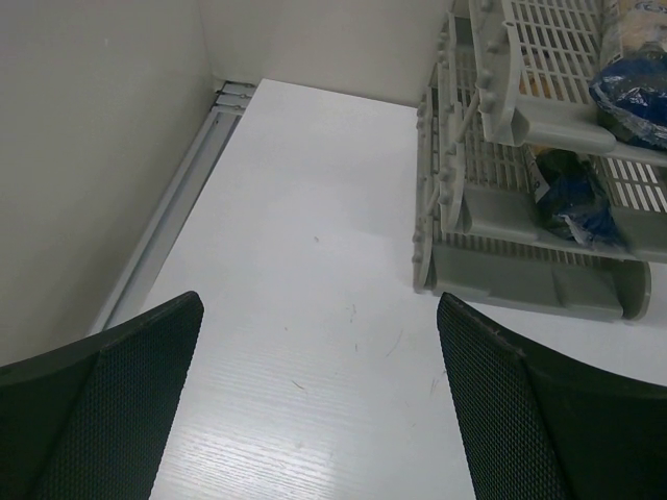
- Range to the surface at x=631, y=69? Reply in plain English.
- I'd estimate 268 mm.
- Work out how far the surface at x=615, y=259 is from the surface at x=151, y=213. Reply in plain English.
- It's about 557 mm.
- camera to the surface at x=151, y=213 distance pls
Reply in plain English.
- I'd estimate 512 mm.
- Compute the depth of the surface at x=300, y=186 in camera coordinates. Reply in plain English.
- 527 mm, roughly.
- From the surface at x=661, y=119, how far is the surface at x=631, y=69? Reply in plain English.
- They're about 40 mm apart.
